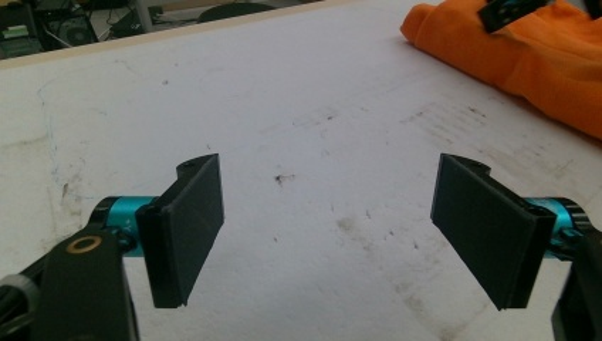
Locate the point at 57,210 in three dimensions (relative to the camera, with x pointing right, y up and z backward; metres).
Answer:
(-0.138, -0.023, -0.173)

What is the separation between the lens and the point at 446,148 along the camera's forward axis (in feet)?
0.738

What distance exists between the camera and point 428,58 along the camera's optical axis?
1.073 feet

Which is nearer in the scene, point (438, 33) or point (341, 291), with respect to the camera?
point (341, 291)

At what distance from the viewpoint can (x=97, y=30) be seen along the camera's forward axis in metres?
1.790

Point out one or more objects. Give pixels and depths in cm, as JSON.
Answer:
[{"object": "cloth", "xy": [540, 49], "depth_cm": 25.6}]

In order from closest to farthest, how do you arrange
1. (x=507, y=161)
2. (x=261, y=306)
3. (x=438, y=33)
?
(x=261, y=306) < (x=507, y=161) < (x=438, y=33)

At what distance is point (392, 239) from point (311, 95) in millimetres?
148

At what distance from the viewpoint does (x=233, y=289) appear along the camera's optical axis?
5.77 inches

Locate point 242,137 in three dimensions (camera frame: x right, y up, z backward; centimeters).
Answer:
(-4.3, 2.5, -22.5)

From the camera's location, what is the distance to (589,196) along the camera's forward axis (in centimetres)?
19.6

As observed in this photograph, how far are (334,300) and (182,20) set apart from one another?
2.255 m

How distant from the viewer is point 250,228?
171mm

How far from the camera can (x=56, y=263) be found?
5.9 cm

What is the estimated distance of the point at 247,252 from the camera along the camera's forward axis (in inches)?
6.31

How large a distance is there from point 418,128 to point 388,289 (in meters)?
0.138

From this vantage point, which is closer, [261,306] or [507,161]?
[261,306]

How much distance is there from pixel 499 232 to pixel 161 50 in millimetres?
340
